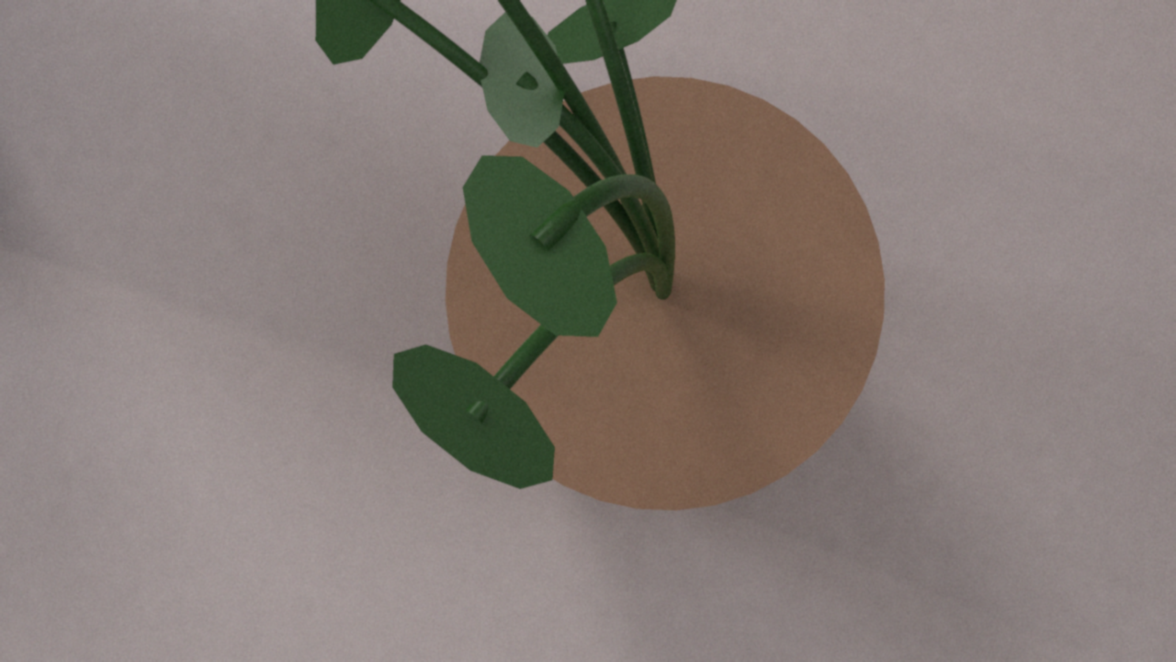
(1) How far is pixel <1078, 0> from where the picture was taken? No need to be exact.
Solution: 26 inches.
(2) Quick one: pixel <743, 148> nearer the lens than pixel <849, 422>?
Solution: Yes.
(3) Estimate the camera's range to pixel <906, 595>. No need to be exact.
Solution: 25 inches.
(4) What's the camera depth reading for pixel <270, 405>? No need to be exact.
Solution: 25 inches.
